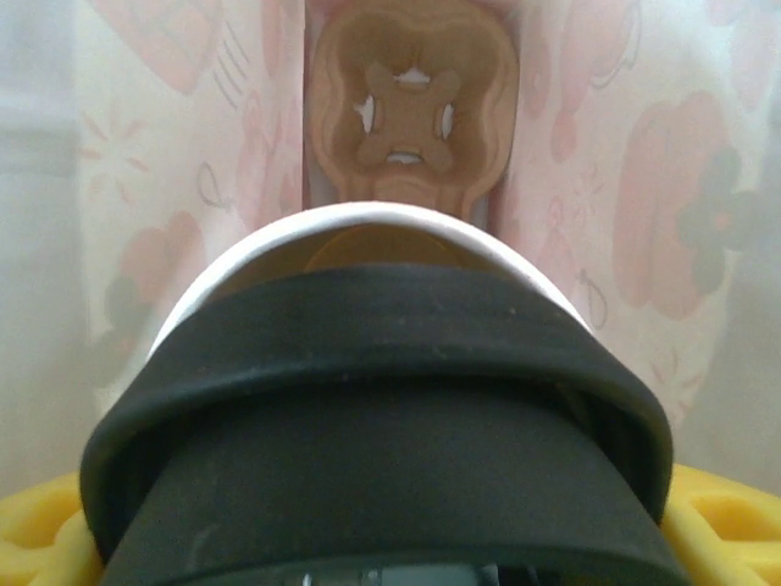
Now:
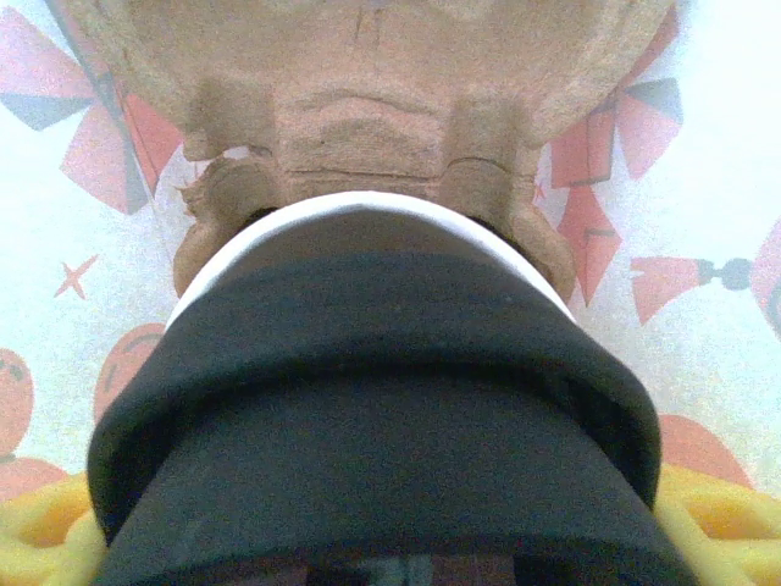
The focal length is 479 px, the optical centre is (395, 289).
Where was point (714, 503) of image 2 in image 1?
on the gripper
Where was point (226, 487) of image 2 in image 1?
on the gripper
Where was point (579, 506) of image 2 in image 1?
on the gripper
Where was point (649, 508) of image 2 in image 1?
on the gripper
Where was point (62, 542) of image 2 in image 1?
on the gripper
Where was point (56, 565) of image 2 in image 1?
on the gripper
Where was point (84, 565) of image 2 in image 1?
on the gripper
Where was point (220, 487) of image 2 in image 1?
on the gripper
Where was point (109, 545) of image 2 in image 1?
on the gripper
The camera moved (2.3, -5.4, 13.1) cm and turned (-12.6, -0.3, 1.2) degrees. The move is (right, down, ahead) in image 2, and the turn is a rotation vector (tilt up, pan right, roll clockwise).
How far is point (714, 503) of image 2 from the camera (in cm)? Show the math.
Match in image 1: it moves with the camera, so can't triangulate
Estimated depth ≈ 6.9 cm
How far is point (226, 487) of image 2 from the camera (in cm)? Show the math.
Match in image 1: it moves with the camera, so can't triangulate
Estimated depth ≈ 5.3 cm
